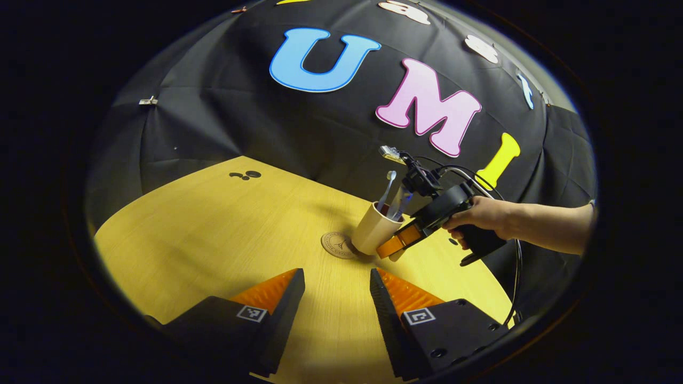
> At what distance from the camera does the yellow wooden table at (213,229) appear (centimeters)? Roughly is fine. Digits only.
23
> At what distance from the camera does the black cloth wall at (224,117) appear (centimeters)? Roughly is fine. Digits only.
45
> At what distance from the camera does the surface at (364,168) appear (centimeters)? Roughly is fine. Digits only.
58
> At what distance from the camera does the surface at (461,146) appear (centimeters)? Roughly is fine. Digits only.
49
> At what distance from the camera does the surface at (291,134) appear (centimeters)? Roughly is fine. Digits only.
52
